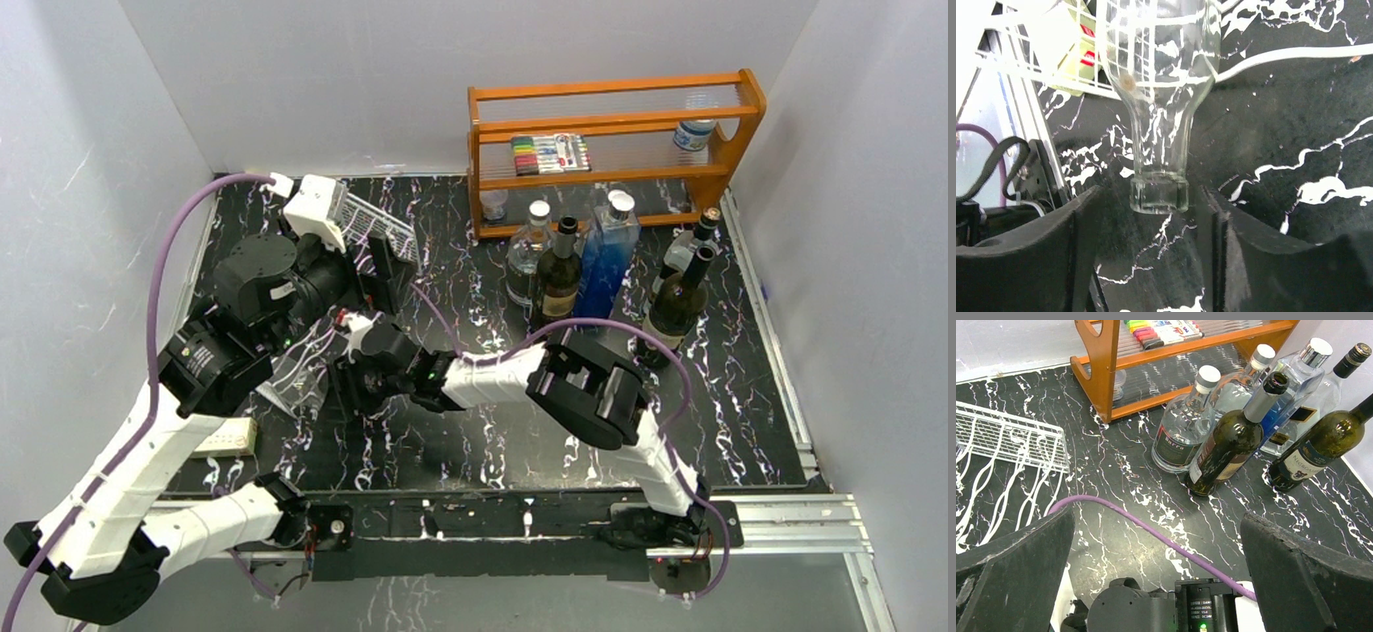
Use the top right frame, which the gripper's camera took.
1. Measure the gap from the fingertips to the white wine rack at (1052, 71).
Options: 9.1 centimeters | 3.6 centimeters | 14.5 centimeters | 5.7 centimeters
14.5 centimeters
